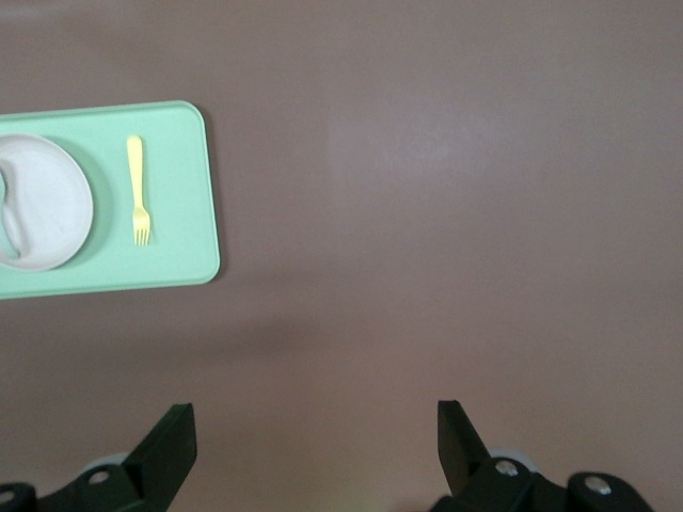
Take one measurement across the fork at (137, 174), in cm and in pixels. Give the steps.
Real size ≈ 16.0 cm
Opposite edges: (135, 135), (143, 245)
Apparent size = √((143 − 135)² + (245 − 135)²) = 110 px
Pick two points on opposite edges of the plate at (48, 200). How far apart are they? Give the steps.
Real size ≈ 19.0 cm
Opposite edges: (46, 139), (46, 269)
Apparent size = 269 − 139 = 130 px
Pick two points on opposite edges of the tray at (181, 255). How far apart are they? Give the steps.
Real size ≈ 26.7 cm
Opposite edges: (96, 108), (110, 289)
Apparent size = √((110 − 96)² + (289 − 108)²) = 182 px
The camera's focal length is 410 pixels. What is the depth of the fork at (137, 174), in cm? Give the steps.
Distance from the camera = focal length × real size ÷ apparent size = 410 × 16.0 ÷ 110 = 59.6 cm
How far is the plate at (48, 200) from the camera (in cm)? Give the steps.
Distance from the camera = focal length × real size ÷ apparent size = 410 × 19.0 ÷ 130 = 59.9 cm
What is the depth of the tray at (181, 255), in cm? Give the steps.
Distance from the camera = focal length × real size ÷ apparent size = 410 × 26.7 ÷ 182 = 60.1 cm
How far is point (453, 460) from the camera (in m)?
0.127
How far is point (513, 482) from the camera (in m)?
0.098
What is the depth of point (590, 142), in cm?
59.5
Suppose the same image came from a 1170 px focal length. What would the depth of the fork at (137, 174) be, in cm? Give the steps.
Distance from the camera = focal length × real size ÷ apparent size = 1170 × 16.0 ÷ 110 = 170.2 cm
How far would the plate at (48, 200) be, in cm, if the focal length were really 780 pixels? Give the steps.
Distance from the camera = focal length × real size ÷ apparent size = 780 × 19.0 ÷ 130 = 114.0 cm
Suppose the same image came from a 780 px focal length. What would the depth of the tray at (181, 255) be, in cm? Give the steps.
Distance from the camera = focal length × real size ÷ apparent size = 780 × 26.7 ÷ 182 = 114.4 cm
